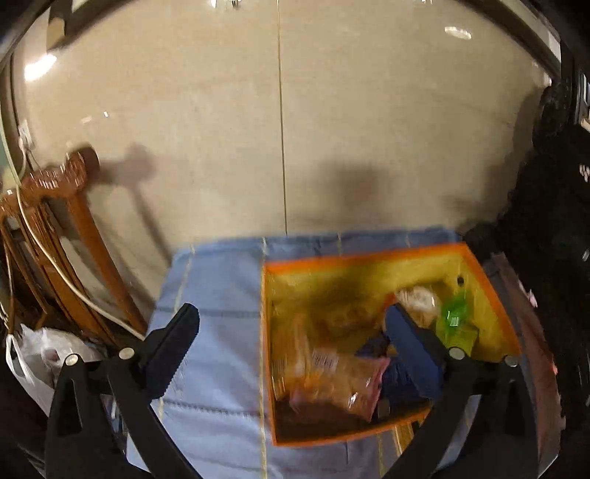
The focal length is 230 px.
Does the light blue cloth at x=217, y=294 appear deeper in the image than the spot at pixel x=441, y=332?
Yes.

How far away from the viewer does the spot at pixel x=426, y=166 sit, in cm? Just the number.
33.2

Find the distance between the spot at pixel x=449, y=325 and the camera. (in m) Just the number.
0.261

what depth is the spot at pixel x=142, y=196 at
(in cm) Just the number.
38.6

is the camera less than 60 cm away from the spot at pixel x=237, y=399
Yes.

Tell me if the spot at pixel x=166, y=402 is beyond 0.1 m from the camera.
Yes.

